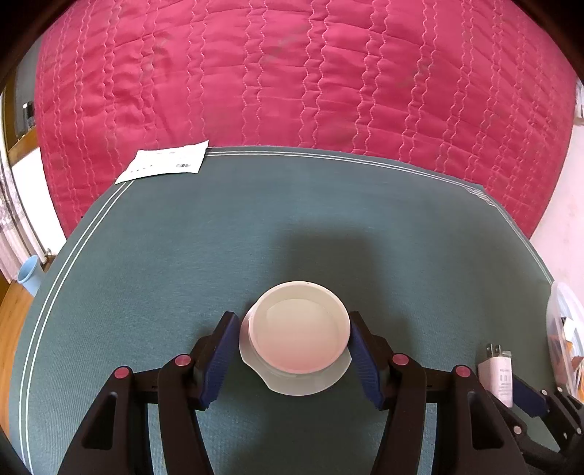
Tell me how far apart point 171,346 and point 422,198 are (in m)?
0.347

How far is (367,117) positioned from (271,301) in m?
0.375

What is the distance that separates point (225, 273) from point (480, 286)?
0.252m

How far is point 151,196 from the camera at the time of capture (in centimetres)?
23.1

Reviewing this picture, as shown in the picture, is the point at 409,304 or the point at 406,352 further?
the point at 409,304

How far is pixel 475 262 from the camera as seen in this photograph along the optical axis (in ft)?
0.667

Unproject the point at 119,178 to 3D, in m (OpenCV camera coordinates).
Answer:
(-0.269, -0.121, 0.257)

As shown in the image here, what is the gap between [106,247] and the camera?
16.6cm

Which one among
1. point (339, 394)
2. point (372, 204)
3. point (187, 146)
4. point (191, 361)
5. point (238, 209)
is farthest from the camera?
point (187, 146)

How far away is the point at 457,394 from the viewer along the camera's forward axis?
49mm

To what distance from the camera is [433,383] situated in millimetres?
62

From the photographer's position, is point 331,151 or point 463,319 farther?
point 331,151

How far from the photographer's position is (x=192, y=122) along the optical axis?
315mm

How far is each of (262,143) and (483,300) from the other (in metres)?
0.396

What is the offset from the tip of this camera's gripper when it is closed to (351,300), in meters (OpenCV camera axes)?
(0.042, -0.003, 0.026)

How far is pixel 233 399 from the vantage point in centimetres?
10.2

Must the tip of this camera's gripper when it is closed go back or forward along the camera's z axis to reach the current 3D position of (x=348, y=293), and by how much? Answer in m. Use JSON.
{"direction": "forward", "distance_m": 0.031}

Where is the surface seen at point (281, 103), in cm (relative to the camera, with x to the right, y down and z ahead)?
(-2.0, -25.4, 31.2)

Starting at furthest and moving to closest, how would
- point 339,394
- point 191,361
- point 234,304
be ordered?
point 234,304 > point 339,394 > point 191,361

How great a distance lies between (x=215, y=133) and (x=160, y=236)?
0.248 metres

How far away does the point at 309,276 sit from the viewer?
16.9 centimetres

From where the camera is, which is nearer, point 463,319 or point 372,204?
point 463,319

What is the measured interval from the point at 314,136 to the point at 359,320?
0.347m

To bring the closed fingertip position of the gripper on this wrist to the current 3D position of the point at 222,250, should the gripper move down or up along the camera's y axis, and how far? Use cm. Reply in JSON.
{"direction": "up", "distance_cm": 4.0}

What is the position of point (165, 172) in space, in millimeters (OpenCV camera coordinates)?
(-181, -119, 266)

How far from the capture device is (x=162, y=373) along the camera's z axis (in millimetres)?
63

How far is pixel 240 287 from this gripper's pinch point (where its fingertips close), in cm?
4.8
